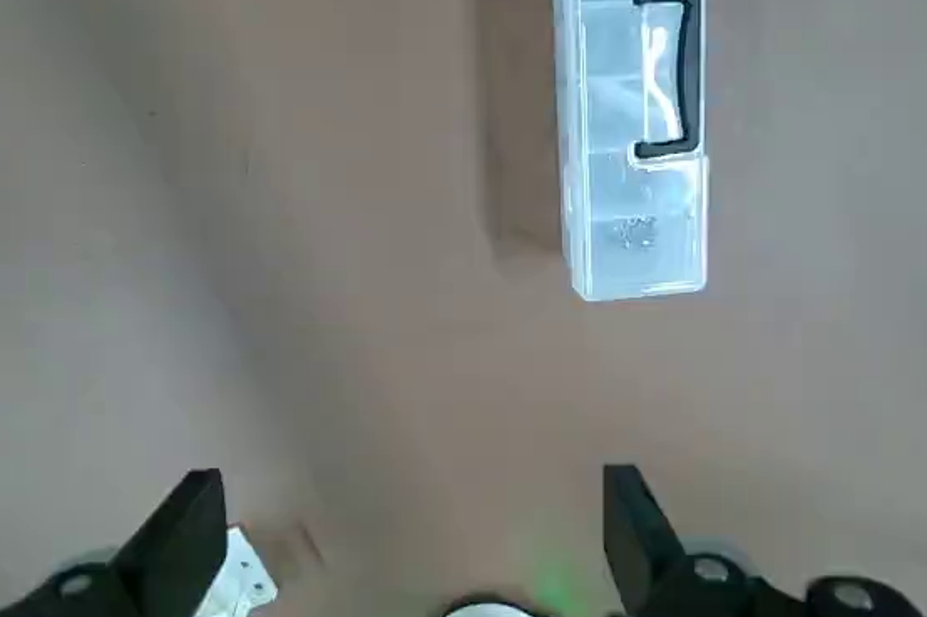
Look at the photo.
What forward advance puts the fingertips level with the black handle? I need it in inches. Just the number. 14
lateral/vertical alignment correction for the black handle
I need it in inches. right by 7 / up by 6
